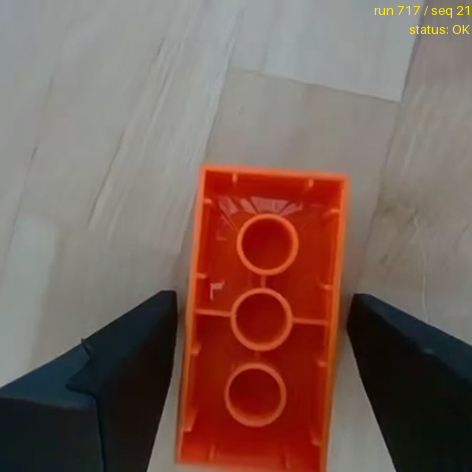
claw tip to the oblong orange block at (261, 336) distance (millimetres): 16
